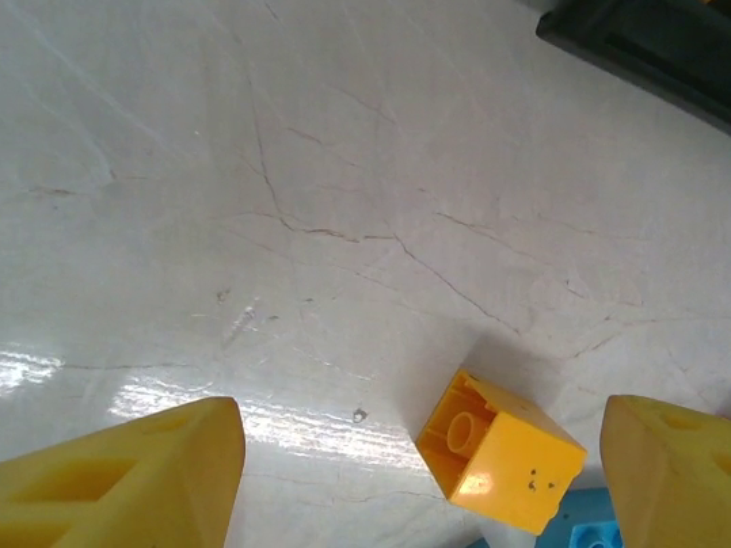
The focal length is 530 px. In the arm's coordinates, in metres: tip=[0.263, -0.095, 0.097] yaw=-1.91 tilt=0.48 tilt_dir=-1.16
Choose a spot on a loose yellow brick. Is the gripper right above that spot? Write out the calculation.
Loose yellow brick: at (499, 449)
Where the gripper would land: (328, 305)
Error right in the picture ≈ 0.043 m
Error up in the picture ≈ -0.042 m
Picture right, in the arm's axes = (cos(yaw), sin(yaw)) = (cos(-1.91), sin(-1.91)) = (-0.333, -0.943)
Picture up, in the arm's axes = (-sin(yaw), cos(yaw)) = (0.943, -0.333)
Move = error right × picture right + error up × picture up = 0.043 × (-0.333, -0.943) + (-0.042) × (0.943, -0.333) = (-0.054, -0.027) m
New position = tip + move = (0.263, -0.095) + (-0.054, -0.027) = (0.209, -0.122) m
Length of the move = √((-0.054)² + (-0.027)²) = 0.060 m
Lined up (within 0.02 m)? 0.060 ≥ 0.02, so no
